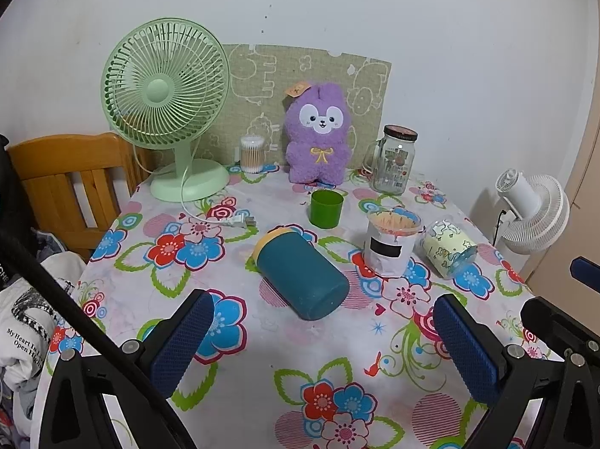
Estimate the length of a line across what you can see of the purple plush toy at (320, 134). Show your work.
Actual size: about 12.2 cm
Endpoints: (287, 134), (347, 134)
Apparent size = 347 - 287 = 60 px
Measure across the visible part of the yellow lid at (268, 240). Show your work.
Actual size: about 5.3 cm
Endpoints: (252, 255), (285, 227)
Apparent size = sqrt((285 - 252)^2 + (255 - 227)^2) = 43 px
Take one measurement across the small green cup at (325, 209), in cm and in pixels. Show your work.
Actual size: about 4.8 cm
Endpoints: (310, 206), (340, 212)
Apparent size = sqrt((340 - 310)^2 + (212 - 206)^2) = 31 px
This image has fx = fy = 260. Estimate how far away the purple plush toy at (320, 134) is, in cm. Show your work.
Depth = focal length * actual size / apparent size = 260 * 12.2 / 60 = 52.9 cm
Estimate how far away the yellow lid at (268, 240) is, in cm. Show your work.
Depth = focal length * actual size / apparent size = 260 * 5.3 / 43 = 32.0 cm
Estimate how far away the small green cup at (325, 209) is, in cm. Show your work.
Depth = focal length * actual size / apparent size = 260 * 4.8 / 31 = 40.3 cm
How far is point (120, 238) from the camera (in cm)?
32.3
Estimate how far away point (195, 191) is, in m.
0.44
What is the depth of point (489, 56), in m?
0.54
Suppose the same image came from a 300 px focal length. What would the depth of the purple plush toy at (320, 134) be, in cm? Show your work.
Depth = focal length * actual size / apparent size = 300 * 12.2 / 60 = 61.0 cm
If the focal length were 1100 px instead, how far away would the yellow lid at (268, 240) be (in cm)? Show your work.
Depth = focal length * actual size / apparent size = 1100 * 5.3 / 43 = 135.6 cm
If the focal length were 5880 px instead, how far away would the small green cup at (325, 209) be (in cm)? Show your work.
Depth = focal length * actual size / apparent size = 5880 * 4.8 / 31 = 910.5 cm
